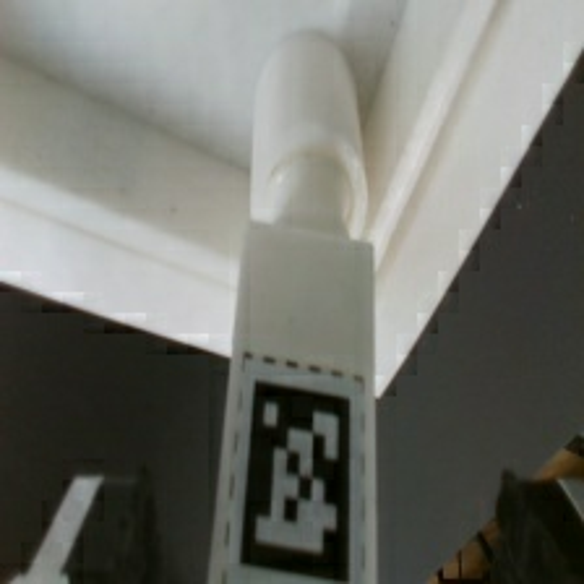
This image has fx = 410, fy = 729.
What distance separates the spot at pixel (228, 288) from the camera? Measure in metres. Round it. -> 0.13 m
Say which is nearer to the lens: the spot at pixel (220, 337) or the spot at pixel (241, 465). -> the spot at pixel (241, 465)
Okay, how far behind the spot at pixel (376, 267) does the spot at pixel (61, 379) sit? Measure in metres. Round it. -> 0.07 m
